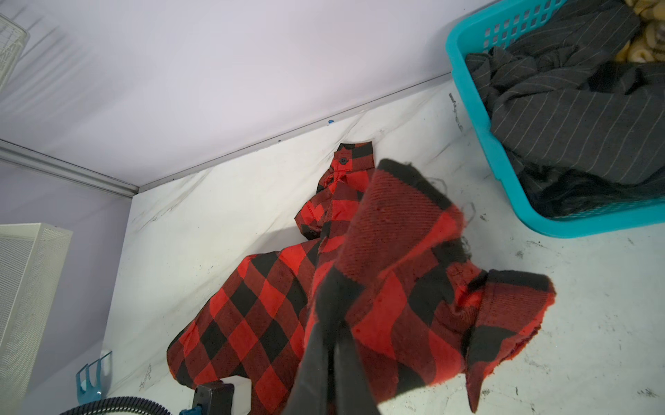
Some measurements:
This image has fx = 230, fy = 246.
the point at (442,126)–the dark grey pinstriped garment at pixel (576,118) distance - 7 inches
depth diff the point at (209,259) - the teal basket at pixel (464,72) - 8 inches
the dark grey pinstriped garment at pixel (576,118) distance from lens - 9 inches
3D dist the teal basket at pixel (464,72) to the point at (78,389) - 35 inches
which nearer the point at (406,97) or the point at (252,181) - the point at (406,97)
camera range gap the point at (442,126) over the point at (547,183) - 5 inches
